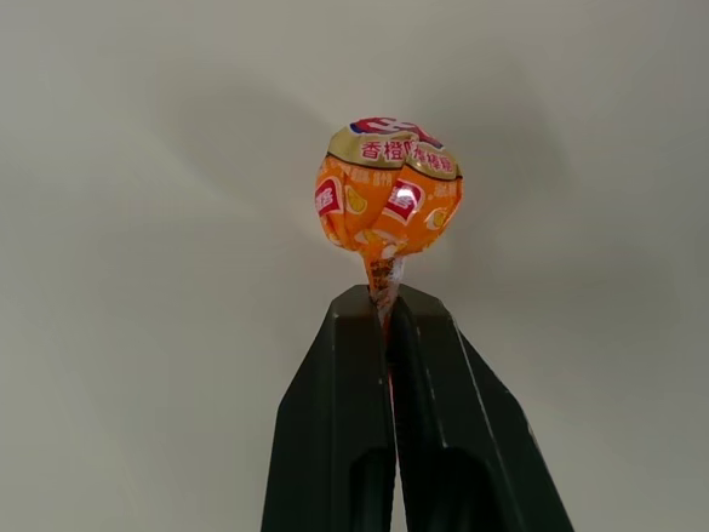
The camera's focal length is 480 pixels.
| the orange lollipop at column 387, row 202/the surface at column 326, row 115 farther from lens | surface at column 326, row 115 |
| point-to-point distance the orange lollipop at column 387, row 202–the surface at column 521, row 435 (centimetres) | 4.2 |
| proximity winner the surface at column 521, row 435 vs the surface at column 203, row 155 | surface at column 521, row 435 |
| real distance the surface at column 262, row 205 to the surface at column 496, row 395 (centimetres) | 7.2 |
